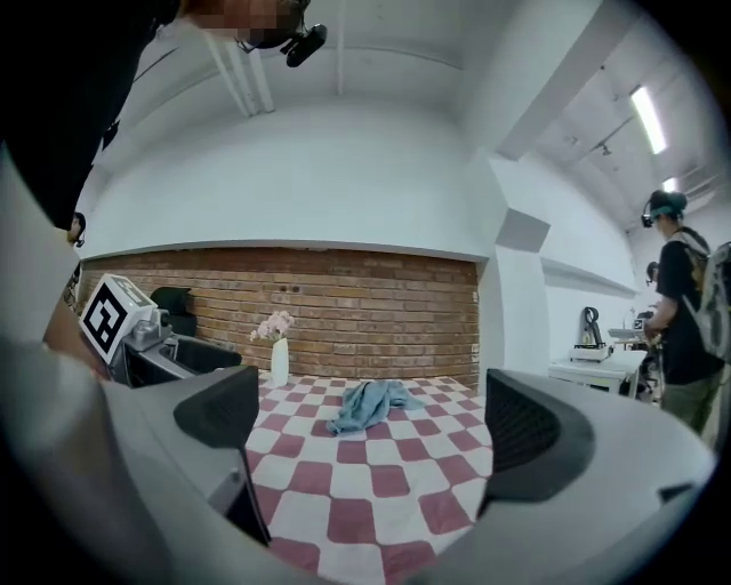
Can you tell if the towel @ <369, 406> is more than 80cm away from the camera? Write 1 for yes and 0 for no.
0
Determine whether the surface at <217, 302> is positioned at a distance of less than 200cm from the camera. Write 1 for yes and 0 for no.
1
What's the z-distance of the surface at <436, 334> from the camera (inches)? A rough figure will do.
Around 35in.
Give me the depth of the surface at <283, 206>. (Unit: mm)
Its depth is about 832mm.
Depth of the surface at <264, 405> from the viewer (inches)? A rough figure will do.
Close to 18in.
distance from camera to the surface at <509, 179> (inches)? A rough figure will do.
Depth: 29in.
